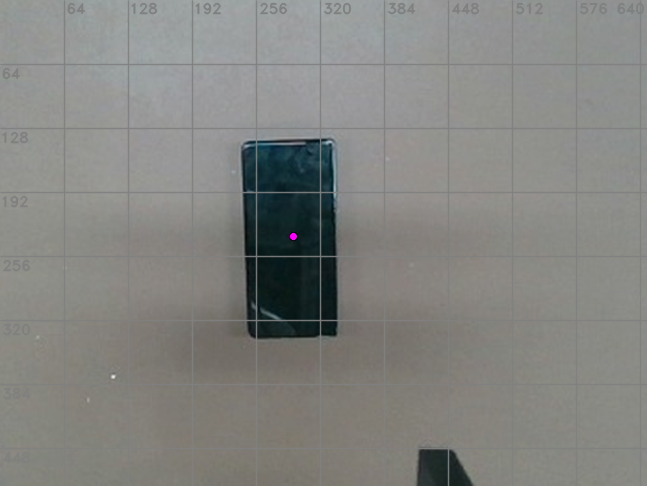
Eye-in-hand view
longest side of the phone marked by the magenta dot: 154 millimetres
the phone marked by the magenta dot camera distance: 561 millimetres
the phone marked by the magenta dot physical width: 71 millimetres
